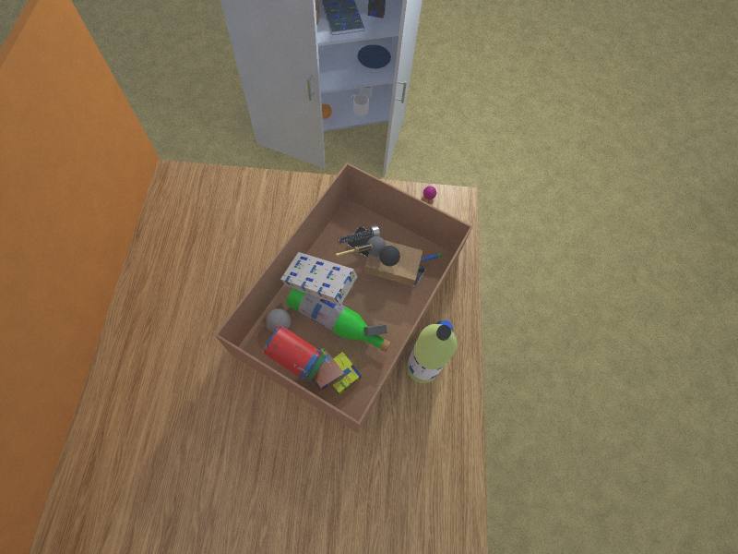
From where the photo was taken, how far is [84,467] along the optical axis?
113.1 centimetres

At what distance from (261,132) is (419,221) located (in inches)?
52.71

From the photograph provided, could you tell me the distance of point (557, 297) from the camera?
2.180m

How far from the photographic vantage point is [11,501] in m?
0.985

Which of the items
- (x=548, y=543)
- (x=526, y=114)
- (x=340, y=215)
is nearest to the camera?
(x=340, y=215)

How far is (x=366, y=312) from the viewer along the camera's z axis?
1.326m

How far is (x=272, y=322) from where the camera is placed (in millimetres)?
1237

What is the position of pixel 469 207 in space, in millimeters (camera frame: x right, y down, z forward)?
(320, -223, 1494)

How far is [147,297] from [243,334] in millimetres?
309

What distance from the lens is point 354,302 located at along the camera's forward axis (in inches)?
52.66

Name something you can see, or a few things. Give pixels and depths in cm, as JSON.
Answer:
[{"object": "ball", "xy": [389, 256], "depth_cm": 124.4}, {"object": "box", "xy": [319, 278], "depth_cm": 121.1}, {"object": "bottle", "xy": [334, 318], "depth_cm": 123.8}]

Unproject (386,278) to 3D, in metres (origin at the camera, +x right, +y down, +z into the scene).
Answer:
(0.049, 0.004, 1.336)

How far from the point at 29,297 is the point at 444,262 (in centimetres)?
103.4

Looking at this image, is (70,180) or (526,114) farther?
(526,114)

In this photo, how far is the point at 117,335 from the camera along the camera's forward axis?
126.9 centimetres

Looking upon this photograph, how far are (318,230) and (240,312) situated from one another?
364 millimetres

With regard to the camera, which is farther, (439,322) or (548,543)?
(548,543)

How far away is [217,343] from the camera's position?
127.3 centimetres
